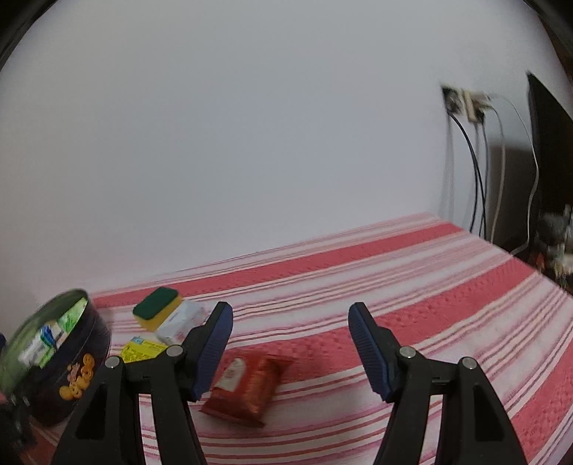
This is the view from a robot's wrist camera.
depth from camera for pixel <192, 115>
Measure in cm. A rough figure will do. Around 32 centimeters.
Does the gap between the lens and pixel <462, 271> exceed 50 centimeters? No.
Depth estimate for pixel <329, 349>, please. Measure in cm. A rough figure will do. Around 19 centimeters.
